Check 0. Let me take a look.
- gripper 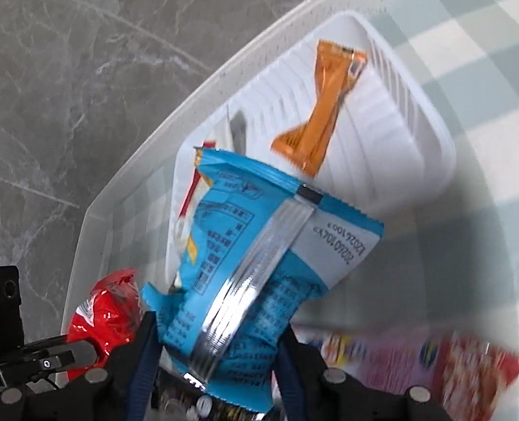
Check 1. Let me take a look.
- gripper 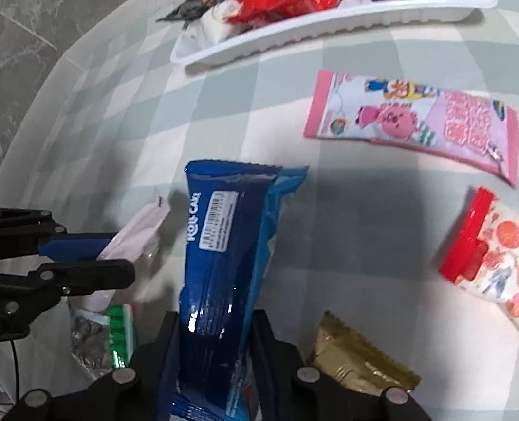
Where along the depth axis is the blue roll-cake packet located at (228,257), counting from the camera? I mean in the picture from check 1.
I'd estimate 10.6 centimeters.
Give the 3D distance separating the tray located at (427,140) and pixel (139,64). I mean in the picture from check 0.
Estimated: 30.0 centimeters.
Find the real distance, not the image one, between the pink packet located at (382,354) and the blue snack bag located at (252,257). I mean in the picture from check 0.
10.2 centimeters or so.
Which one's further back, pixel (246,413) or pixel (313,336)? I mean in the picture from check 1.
Pixel (313,336) is the farther one.
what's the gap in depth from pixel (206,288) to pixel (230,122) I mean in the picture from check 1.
Roughly 9.9 centimeters farther from the camera.
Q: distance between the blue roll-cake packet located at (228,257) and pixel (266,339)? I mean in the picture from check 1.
About 3.2 centimeters apart.
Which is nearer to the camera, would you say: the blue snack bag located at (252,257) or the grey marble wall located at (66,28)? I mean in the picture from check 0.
The blue snack bag is nearer the lens.
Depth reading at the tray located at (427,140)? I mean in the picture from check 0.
It's roughly 15.3 centimeters from the lens.
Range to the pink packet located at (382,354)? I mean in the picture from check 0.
I'd estimate 13.6 centimeters.
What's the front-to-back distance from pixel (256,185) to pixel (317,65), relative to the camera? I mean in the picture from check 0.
Roughly 12.8 centimeters.
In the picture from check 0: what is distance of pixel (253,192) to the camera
Somewhere near 9.7 centimeters.
